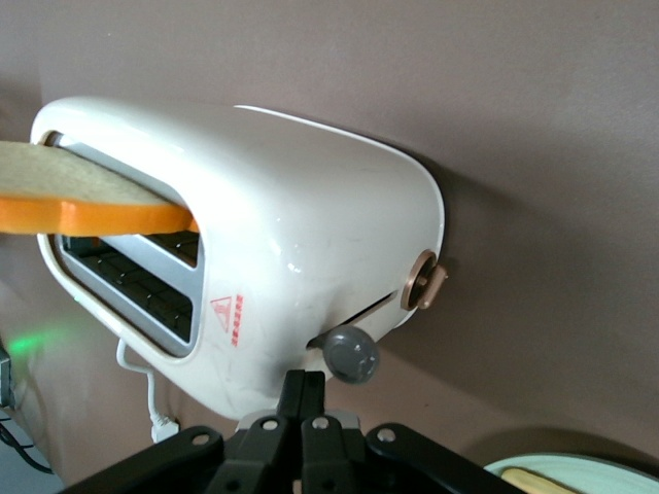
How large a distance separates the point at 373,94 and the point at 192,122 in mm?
145

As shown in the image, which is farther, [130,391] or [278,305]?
[130,391]

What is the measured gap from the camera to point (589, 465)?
243 mm

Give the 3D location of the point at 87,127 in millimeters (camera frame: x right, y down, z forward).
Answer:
(-124, -61, 197)

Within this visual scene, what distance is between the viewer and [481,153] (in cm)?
25.4

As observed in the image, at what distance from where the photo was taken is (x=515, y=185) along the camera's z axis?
0.808ft

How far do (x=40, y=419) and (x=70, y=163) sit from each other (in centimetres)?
90.1

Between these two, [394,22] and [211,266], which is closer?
[211,266]

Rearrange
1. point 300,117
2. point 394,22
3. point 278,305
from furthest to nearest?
point 300,117
point 394,22
point 278,305

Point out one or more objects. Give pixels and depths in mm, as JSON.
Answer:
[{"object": "round grey toaster button", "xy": [350, 354], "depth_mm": 154}, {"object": "copper dial", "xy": [423, 280], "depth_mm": 243}]

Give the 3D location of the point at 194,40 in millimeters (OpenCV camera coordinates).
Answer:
(-133, -198, 375)

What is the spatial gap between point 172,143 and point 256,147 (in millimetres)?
36

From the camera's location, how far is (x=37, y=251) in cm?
67.9

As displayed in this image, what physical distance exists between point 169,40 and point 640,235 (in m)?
0.428

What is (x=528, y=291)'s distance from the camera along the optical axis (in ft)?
0.832

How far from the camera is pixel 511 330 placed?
0.265 metres

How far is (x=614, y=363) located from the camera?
0.234 metres

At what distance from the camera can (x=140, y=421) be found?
582 mm
